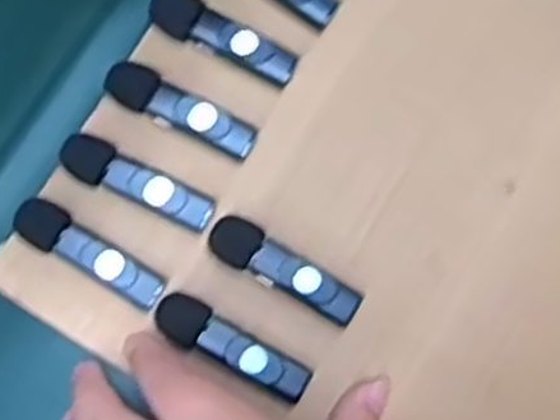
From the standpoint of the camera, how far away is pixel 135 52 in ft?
1.26

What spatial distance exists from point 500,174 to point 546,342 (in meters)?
0.07

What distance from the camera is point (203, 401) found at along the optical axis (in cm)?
32.3

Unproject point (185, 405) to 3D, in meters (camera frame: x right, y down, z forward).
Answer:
(-0.033, 0.068, 0.325)

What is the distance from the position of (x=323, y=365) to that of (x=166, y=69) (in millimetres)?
135

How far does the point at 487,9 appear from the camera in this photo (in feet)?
1.30

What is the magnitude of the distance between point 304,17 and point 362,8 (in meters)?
0.03

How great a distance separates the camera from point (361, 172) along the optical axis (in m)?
0.39

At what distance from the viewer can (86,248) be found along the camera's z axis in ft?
1.20

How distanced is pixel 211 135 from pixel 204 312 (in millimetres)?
71

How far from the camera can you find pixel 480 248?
38.7cm

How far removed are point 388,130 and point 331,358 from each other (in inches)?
3.80

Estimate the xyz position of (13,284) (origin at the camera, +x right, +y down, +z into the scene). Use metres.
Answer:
(-0.107, 0.030, 0.369)

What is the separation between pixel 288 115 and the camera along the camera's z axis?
0.39 m

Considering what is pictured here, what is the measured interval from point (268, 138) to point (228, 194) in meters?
0.03

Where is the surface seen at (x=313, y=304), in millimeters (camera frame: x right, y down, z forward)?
(13, 37, 364)

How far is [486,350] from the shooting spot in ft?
1.24

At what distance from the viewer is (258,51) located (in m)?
0.39
